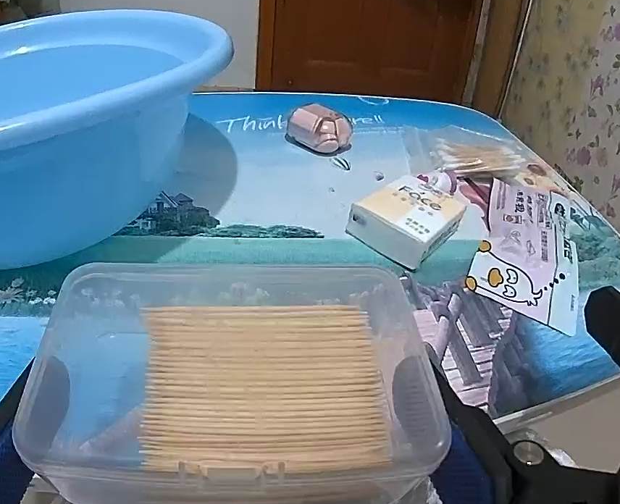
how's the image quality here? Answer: Reasonably lit, slightly soft
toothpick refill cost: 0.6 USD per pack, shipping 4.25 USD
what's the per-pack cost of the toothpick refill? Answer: The toothpick refill costs 0.6 USD per pack.
How far is the empty light blue basin near column 15, row 131 from where the picture was taken in centimetres? Answer: 11.0 centimetres
From the empty light blue basin near column 15, row 131, how far is pixel column 80, row 32 in centimetres? Answer: 20.8 centimetres
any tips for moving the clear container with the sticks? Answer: Keep it level so nothing spills
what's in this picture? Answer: A table with a scenic printed top holds a clear plastic container of thin wooden sticks, a blue basin, a small box, a pink object, a bag of cotton swabs and a packet with a cartoon duck on it.
